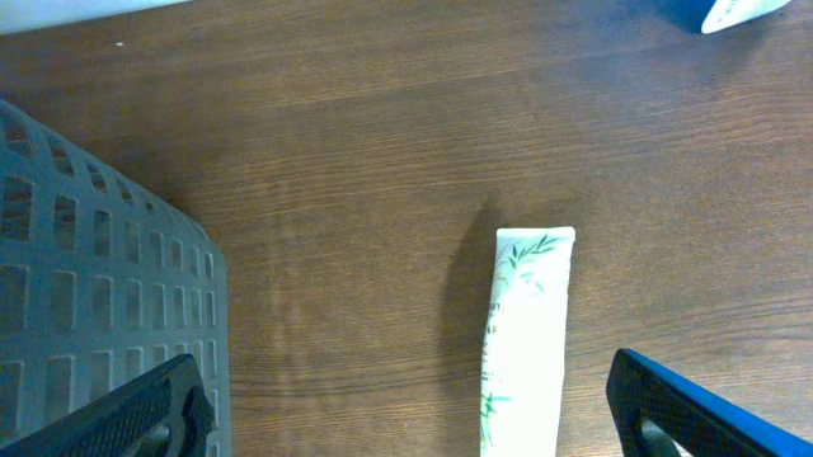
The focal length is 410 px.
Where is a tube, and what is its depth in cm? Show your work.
Location: (524, 344)
Edge pixels: (484, 338), (564, 345)
Size in the image = √((564 - 484)² + (345 - 338)²) = 80 px
Physical size ≈ 5.7 cm
Distance = focal length · physical size / size in the image = 410 · 5.7 / 80 = 29.2 cm
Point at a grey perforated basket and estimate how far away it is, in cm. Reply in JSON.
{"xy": [114, 304], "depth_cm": 21.2}
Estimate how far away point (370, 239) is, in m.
0.37
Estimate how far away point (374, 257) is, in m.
0.37
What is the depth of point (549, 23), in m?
0.40
